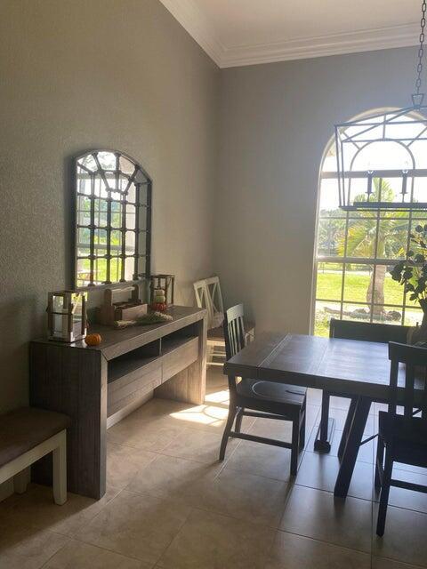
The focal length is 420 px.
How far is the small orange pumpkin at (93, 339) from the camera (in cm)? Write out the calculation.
Opposite edges: (84, 340), (101, 340)
Physical span ≈ 8.8 cm
Apparent span = 101 − 84 = 17 px
Depth = focal length × physical span ÷ apparent span = 420 × 8.8 ÷ 17 = 217.4 cm
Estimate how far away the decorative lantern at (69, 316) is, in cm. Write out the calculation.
Opposite edges: (66, 290), (66, 342)
Physical span ≈ 26.9 cm
Apparent span = 342 − 290 = 52 px
Depth = focal length × physical span ÷ apparent span = 420 × 26.9 ÷ 52 = 217.3 cm
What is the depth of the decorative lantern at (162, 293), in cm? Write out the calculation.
Opposite edges: (162, 274), (162, 312)
Physical span ≈ 29.2 cm
Apparent span = 312 − 274 = 38 px
Depth = focal length × physical span ÷ apparent span = 420 × 29.2 ÷ 38 = 322.7 cm
